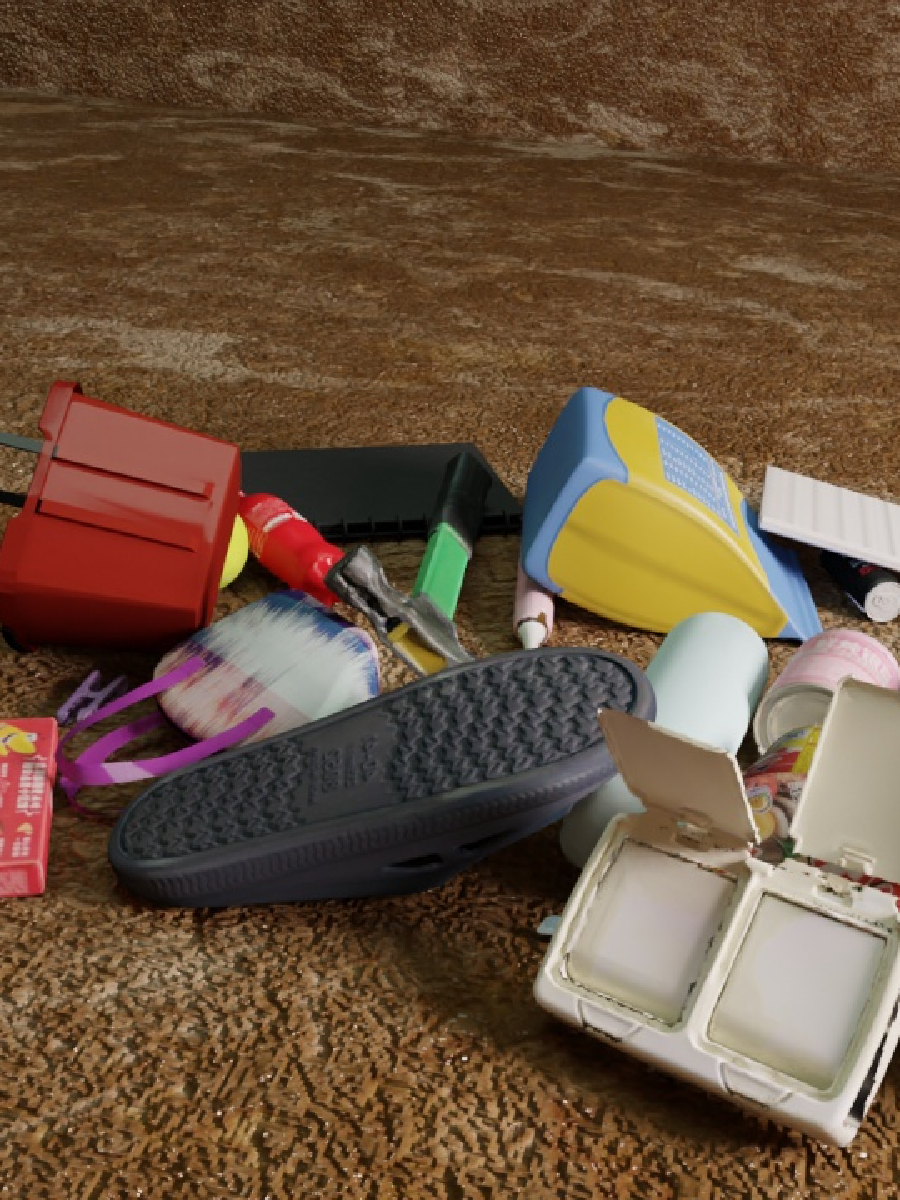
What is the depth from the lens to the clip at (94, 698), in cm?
86.4
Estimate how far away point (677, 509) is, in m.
0.985
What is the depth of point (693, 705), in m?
0.778
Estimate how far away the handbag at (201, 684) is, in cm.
81.6
